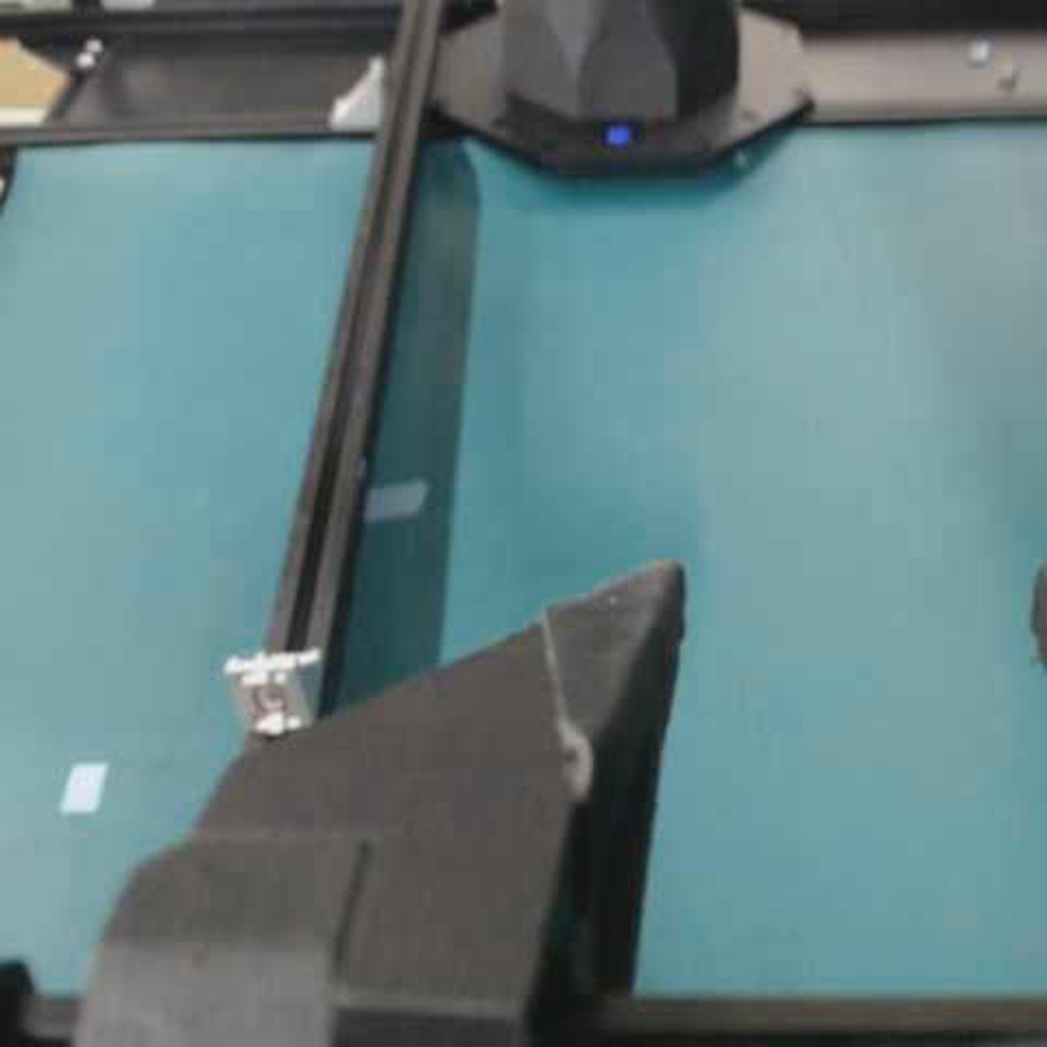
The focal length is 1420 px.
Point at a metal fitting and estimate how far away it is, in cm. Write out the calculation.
Position in the image: (273, 688)
Endpoints: (235, 695), (313, 691)
Size in the image = sqrt((313 - 235)**2 + (695 - 691)**2) = 78 px
True size ~ 2.1 cm
Distance from the camera = focal length * true size / size in the image = 1420 * 2.1 / 78 = 38.2 cm
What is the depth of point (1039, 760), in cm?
44.6
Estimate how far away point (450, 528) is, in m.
0.530
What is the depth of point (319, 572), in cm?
46.1
